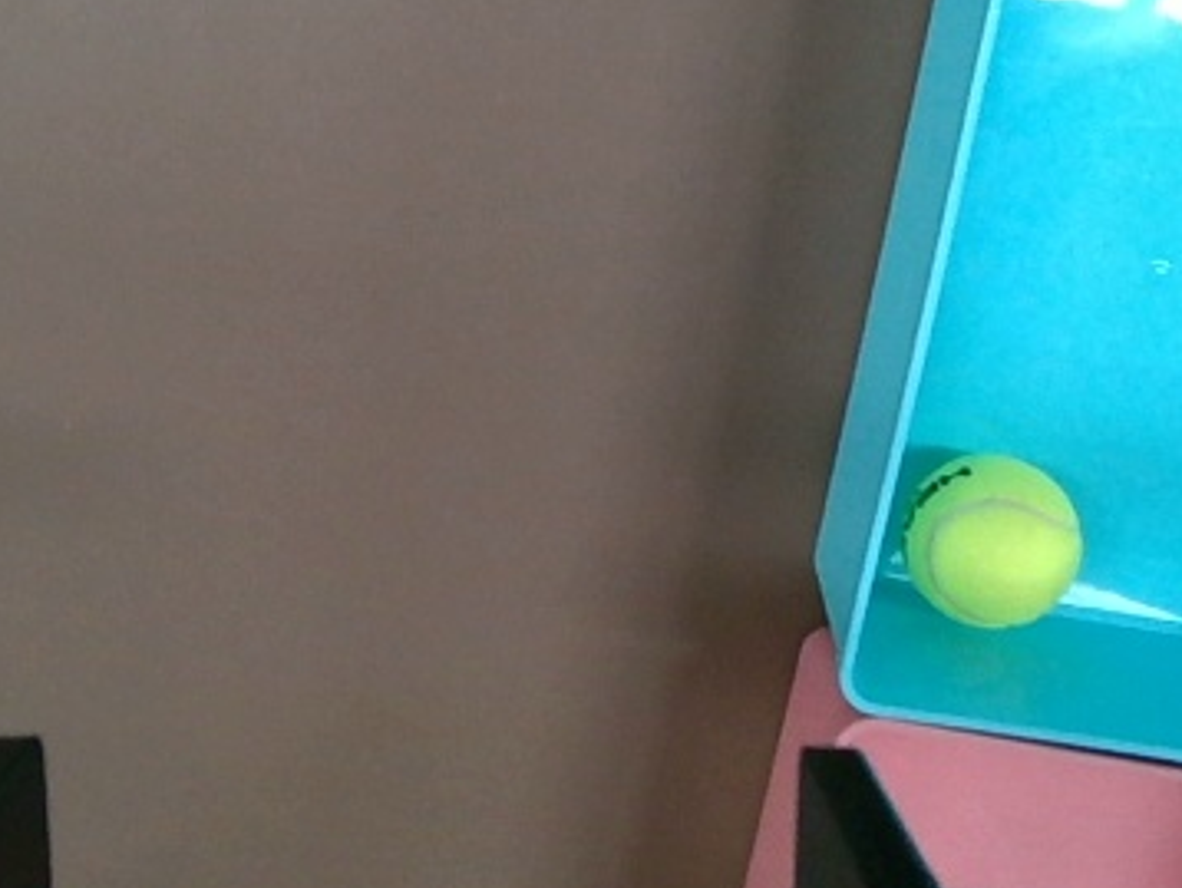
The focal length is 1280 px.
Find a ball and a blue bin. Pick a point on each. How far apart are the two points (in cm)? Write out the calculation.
Ball: pixel (992, 539), depth ≈ 47.8 cm
Blue bin: pixel (903, 341), depth ≈ 44.7 cm
Gap across the image ≈ 8.7 cm
Depth gap = 47.8 - 44.7 = 3.1 cm
Distance = √(gap across the image² + depth gap²) = √(8.7² + 3.1²) = 9.2 cm
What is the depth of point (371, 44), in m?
0.504
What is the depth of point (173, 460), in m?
0.535
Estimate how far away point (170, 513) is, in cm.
54.0
